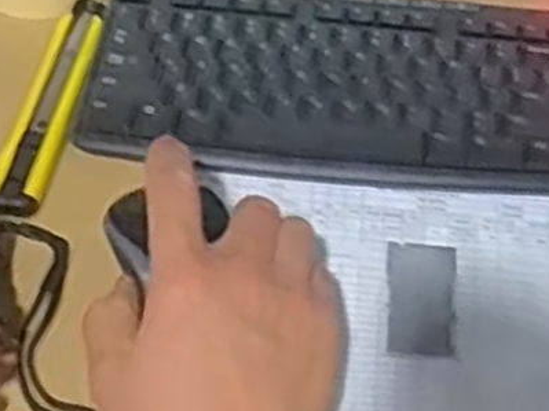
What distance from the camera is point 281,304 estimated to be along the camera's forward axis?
16.65 inches

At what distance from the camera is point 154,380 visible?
0.408m

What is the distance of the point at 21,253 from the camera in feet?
1.754

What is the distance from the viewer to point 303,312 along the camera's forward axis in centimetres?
42.5

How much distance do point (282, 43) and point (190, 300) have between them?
23.0 cm

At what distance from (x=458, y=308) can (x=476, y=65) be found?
15.6 cm

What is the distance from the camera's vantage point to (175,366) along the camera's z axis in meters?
0.407

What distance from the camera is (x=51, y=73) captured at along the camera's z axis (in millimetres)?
595

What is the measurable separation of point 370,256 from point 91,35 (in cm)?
21.6

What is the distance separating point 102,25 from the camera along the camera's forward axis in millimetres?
615

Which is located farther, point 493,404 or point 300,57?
point 300,57

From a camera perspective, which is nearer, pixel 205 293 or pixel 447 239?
pixel 205 293

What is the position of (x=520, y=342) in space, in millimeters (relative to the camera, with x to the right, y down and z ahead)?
(126, 71, 511)

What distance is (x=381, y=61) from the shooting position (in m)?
0.594

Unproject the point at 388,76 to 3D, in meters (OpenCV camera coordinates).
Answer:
(0.067, -0.076, 0.587)

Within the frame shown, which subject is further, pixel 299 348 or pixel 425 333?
pixel 425 333

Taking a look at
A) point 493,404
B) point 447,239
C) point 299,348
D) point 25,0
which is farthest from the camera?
point 25,0

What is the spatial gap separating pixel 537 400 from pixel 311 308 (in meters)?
0.141

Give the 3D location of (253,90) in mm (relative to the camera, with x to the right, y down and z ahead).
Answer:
(-12, -66, 580)

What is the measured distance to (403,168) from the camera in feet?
1.850

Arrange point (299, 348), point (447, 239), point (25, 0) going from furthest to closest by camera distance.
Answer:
1. point (25, 0)
2. point (447, 239)
3. point (299, 348)

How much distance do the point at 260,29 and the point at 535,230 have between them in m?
0.201

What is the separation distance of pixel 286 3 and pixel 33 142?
0.567 feet
